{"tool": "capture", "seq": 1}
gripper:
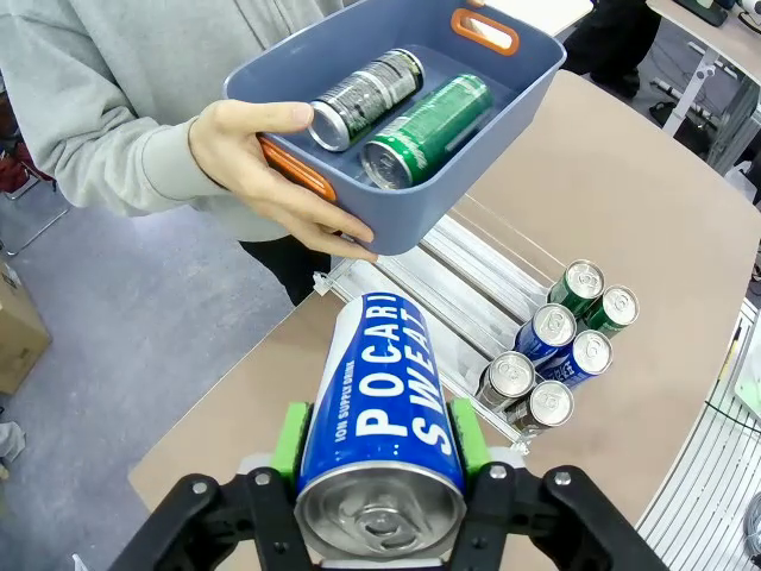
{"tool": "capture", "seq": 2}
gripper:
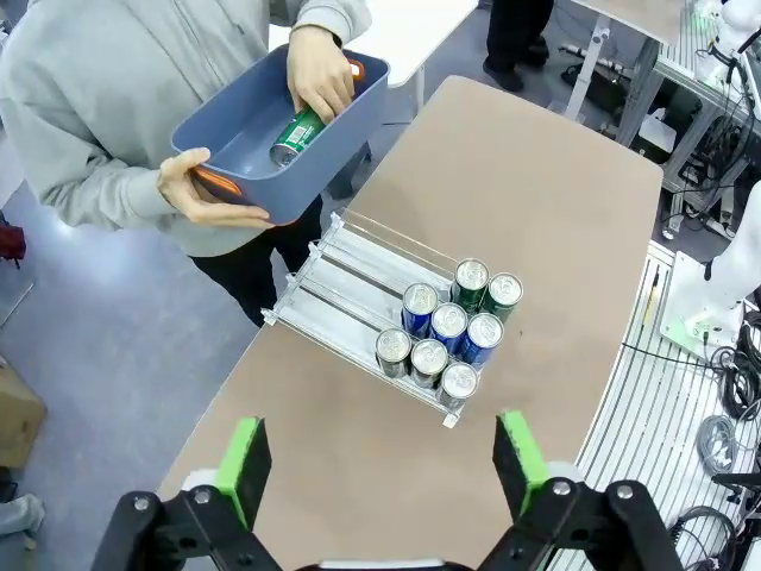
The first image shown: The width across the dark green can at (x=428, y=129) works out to 1.9 inches.
